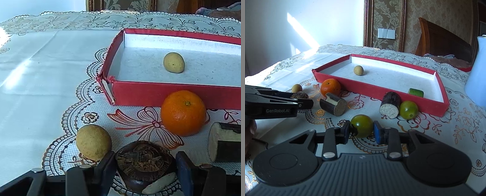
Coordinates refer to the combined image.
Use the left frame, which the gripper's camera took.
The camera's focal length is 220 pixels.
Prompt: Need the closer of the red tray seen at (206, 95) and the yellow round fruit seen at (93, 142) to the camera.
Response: The yellow round fruit

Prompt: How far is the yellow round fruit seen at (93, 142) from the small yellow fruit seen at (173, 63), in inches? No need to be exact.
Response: Approximately 7in

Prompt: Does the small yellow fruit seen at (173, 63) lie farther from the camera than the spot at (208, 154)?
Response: Yes

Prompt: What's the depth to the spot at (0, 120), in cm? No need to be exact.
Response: Approximately 22cm

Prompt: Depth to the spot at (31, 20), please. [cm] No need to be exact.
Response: Approximately 61cm

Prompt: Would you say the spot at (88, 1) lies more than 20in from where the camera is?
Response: Yes

